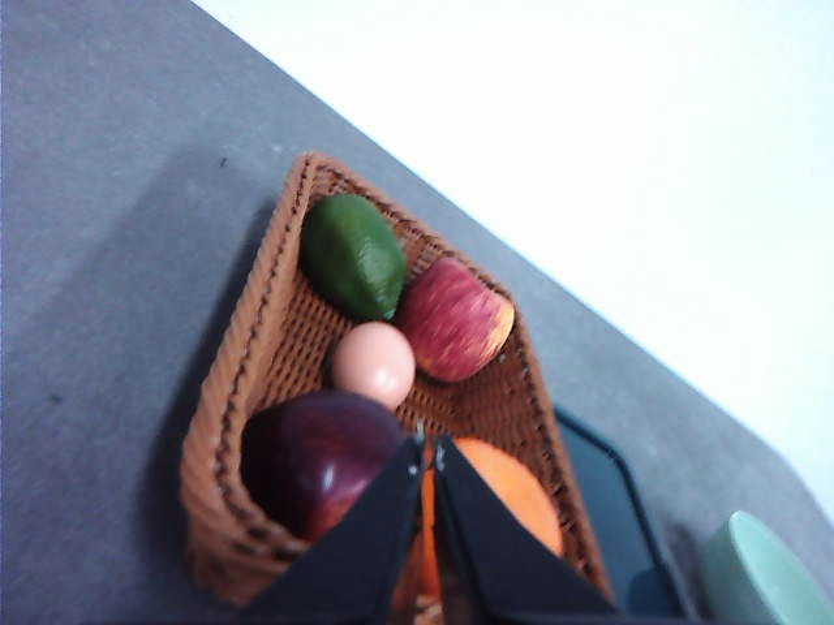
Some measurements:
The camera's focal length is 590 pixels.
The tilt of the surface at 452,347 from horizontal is 78 degrees.
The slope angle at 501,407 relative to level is 65 degrees.
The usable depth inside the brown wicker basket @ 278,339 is 5.6 cm.
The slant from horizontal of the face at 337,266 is 87 degrees.
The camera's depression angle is 25 degrees.
